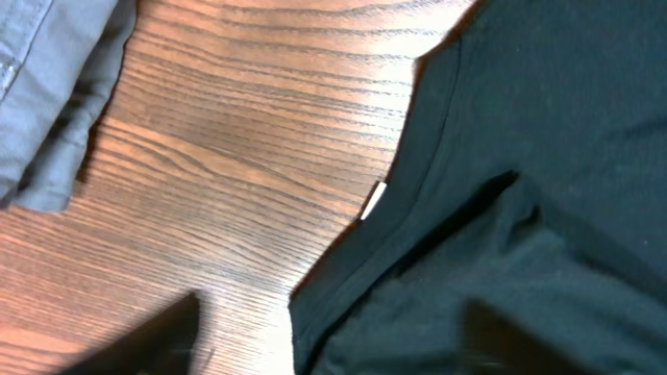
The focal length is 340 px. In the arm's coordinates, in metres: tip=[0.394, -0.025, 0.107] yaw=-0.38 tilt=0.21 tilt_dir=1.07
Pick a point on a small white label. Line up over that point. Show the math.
Small white label: at (380, 186)
Going straight down, the gripper lands at: (329, 196)
Error right in the image ≈ 0.031 m
Error up in the image ≈ 0.007 m
Image right, in the arm's axes = (cos(yaw), sin(yaw)) = (cos(-0.38), sin(-0.38)) = (0.929, -0.371)
Image up, in the arm's axes = (-sin(yaw), cos(yaw)) = (0.371, 0.929)
Move = error right × image right + error up × image up = 0.031 × (0.929, -0.371) + 0.007 × (0.371, 0.929) = (0.031, -0.005) m
New position = tip + move = (0.394, -0.025) + (0.031, -0.005) = (0.425, -0.030) m
Distance to move = √(0.031² + (-0.005)²) = 0.031 m
Lined up before the move (within 0.02 m)? 0.031 ≥ 0.02, so no
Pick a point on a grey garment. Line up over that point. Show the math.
Grey garment: at (64, 35)
Going straight down, the gripper lands at: (329, 196)
Error right in the image ≈ -0.109 m
Error up in the image ≈ 0.080 m
Image right, in the arm's axes = (cos(yaw), sin(yaw)) = (cos(-0.38), sin(-0.38)) = (0.929, -0.371)
Image up, in the arm's axes = (-sin(yaw), cos(yaw)) = (0.371, 0.929)
Move = error right × image right + error up × image up = -0.109 × (0.929, -0.371) + 0.080 × (0.371, 0.929) = (-0.072, 0.115) m
New position = tip + move = (0.394, -0.025) + (-0.072, 0.115) = (0.322, 0.090) m
Distance to move = √((-0.072)² + 0.115²) = 0.136 m
Lined up before the move (within 0.02 m)? 0.136 ≥ 0.02, so no
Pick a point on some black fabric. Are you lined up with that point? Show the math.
Black fabric: at (494, 276)
Going straight down, the gripper lands at: (329, 196)
Error right in the image ≈ 0.109 m
Error up in the image ≈ -0.054 m
Image right, in the arm's axes = (cos(yaw), sin(yaw)) = (cos(-0.38), sin(-0.38)) = (0.929, -0.371)
Image up, in the arm's axes = (-sin(yaw), cos(yaw)) = (0.371, 0.929)
Move = error right × image right + error up × image up = 0.109 × (0.929, -0.371) + (-0.054) × (0.371, 0.929) = (0.081, -0.091) m
New position = tip + move = (0.394, -0.025) + (0.081, -0.091) = (0.475, -0.116) m
Distance to move = √(0.081² + (-0.091)²) = 0.122 m
Lined up (within 0.02 m)? 0.122 ≥ 0.02, so no
